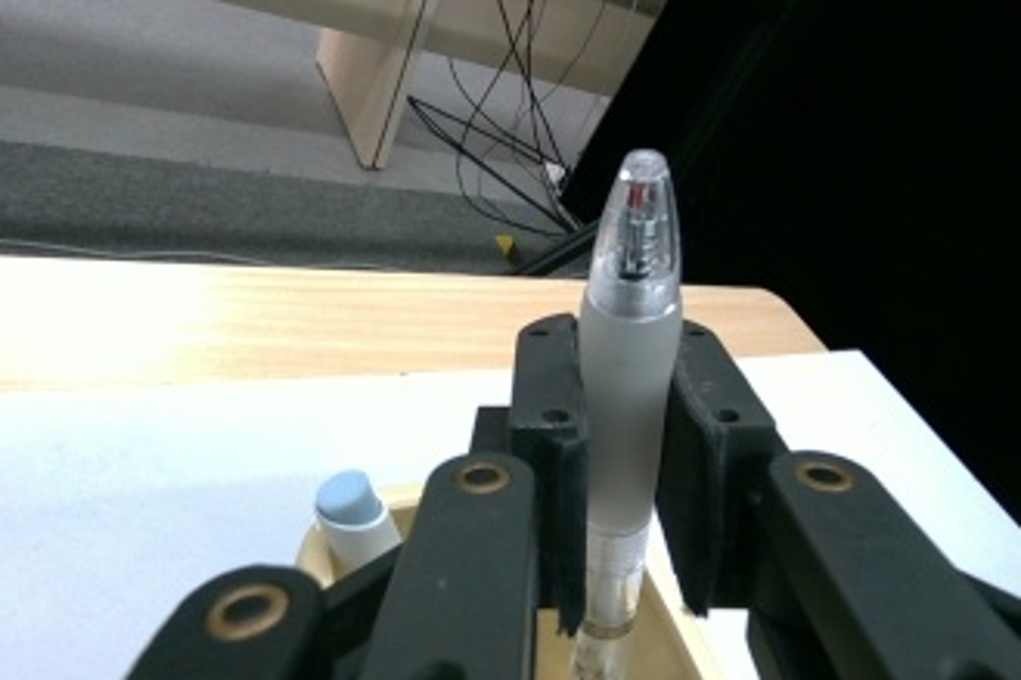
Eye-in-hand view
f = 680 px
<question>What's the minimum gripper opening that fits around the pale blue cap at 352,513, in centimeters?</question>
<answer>1.1 centimeters</answer>
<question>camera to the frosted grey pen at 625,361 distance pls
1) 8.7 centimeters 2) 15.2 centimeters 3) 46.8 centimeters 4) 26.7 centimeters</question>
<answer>1) 8.7 centimeters</answer>
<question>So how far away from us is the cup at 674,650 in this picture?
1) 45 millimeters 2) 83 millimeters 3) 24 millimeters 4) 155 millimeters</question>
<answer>4) 155 millimeters</answer>
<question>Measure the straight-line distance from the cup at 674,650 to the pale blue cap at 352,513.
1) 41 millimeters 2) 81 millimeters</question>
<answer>2) 81 millimeters</answer>
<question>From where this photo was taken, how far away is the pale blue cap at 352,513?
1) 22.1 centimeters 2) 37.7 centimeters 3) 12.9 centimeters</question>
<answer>3) 12.9 centimeters</answer>
